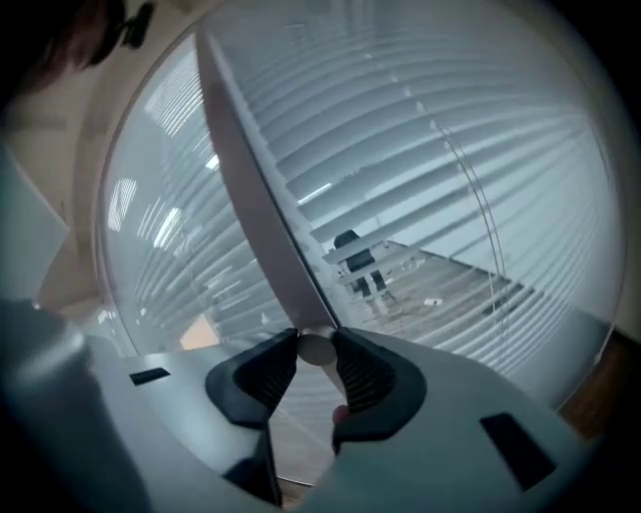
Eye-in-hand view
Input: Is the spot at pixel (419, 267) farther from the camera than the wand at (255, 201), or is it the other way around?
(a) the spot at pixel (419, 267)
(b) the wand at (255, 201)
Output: (a) the spot at pixel (419, 267)
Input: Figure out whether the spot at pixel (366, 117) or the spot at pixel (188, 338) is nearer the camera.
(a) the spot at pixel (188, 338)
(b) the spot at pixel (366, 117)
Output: (b) the spot at pixel (366, 117)
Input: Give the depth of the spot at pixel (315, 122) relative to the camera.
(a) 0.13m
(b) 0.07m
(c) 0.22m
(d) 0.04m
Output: (a) 0.13m
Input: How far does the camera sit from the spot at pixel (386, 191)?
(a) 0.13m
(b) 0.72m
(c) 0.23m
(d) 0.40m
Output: (a) 0.13m
